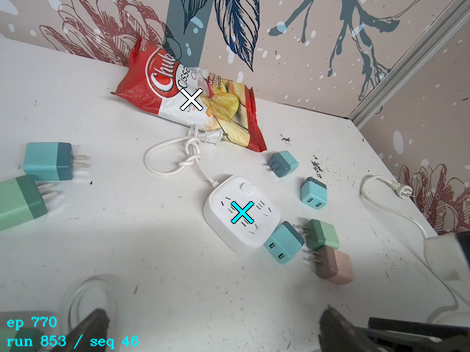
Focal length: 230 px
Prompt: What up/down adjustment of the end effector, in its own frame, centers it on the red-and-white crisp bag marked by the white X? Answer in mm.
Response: 38 mm up

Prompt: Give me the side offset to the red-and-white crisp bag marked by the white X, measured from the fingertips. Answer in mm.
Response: 32 mm to the left

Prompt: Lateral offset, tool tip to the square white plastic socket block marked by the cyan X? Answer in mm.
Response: 45 mm to the right

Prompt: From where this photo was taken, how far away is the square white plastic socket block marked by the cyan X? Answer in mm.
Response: 321 mm

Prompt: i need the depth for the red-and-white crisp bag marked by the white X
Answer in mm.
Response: 401 mm

